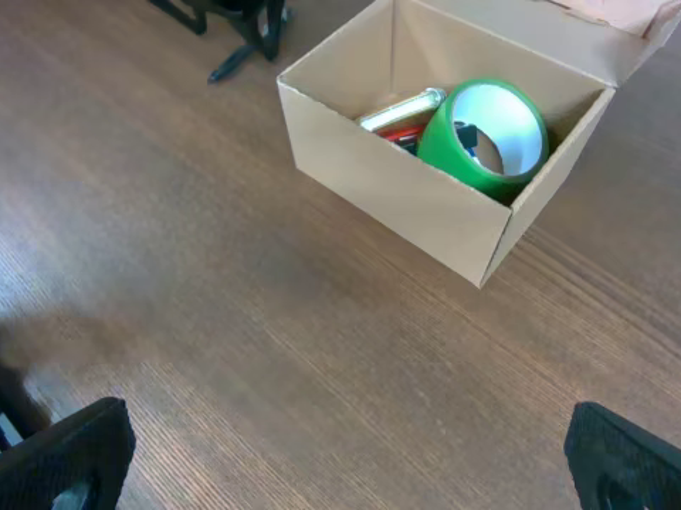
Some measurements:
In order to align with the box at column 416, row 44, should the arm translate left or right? right
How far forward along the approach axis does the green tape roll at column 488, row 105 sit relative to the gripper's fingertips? approximately 0.312 metres
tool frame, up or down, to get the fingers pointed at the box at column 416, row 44 up
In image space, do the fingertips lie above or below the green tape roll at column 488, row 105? below
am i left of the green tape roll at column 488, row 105 yes
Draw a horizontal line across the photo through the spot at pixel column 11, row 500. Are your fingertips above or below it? above
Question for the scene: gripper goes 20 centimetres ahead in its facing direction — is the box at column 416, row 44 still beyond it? yes
